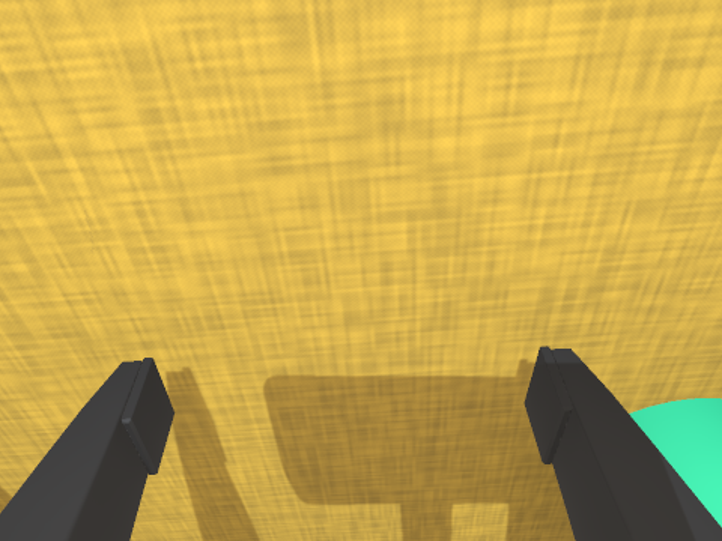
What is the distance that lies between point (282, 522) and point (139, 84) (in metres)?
0.141

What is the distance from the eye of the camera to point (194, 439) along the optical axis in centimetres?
14.0

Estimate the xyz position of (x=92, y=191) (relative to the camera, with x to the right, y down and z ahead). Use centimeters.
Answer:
(-4.5, -1.3, 9.1)

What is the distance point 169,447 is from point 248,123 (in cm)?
9.6

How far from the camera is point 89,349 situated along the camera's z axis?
11.7 centimetres

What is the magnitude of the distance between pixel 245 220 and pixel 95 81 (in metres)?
0.031

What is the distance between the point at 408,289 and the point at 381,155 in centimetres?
3.1

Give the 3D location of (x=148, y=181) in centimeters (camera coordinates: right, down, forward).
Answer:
(-3.6, -1.5, 9.1)

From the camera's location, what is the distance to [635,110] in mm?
86

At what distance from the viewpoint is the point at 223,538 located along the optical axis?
0.178m

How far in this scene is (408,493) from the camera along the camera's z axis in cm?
16.3

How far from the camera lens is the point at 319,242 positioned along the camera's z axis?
10.1 cm

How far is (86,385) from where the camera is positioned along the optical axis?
124mm

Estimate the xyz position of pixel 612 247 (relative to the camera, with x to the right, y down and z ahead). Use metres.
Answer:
(0.048, -0.004, 0.104)

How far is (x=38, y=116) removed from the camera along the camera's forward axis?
0.083 meters

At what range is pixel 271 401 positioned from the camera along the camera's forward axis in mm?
131

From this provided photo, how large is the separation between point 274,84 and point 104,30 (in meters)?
0.024

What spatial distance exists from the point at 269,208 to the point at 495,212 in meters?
0.040
